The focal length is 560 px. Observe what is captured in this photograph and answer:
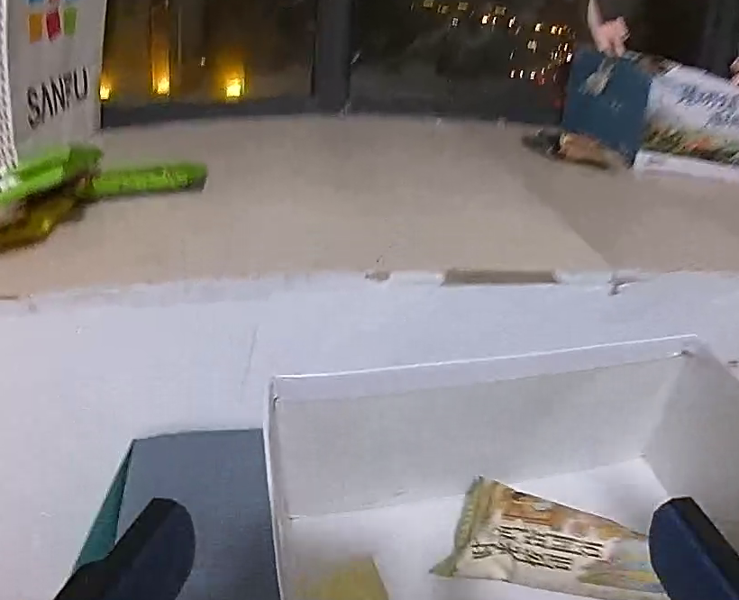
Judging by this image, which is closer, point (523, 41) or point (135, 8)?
point (135, 8)

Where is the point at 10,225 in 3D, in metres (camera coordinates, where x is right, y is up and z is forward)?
(-0.304, 0.067, 0.394)

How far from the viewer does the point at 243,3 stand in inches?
28.97

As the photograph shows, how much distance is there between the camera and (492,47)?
2.653 ft

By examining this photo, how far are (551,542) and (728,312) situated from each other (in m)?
0.30

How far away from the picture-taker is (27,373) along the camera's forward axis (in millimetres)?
352

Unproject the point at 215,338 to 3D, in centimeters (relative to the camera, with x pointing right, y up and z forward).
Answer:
(-10.4, -2.5, 36.4)

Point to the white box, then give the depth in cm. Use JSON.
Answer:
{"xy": [482, 421], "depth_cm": 31.4}

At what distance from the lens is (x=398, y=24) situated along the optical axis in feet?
2.56

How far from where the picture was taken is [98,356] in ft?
1.17

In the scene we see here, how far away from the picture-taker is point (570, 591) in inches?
10.58

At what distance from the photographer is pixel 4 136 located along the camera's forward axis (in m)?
0.48

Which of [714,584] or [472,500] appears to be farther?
[472,500]

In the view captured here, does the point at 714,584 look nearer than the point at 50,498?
Yes

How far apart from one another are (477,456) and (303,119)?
1.969 ft

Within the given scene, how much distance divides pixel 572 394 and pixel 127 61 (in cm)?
79.0

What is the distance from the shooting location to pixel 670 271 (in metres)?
0.40

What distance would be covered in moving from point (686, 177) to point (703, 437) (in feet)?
1.63
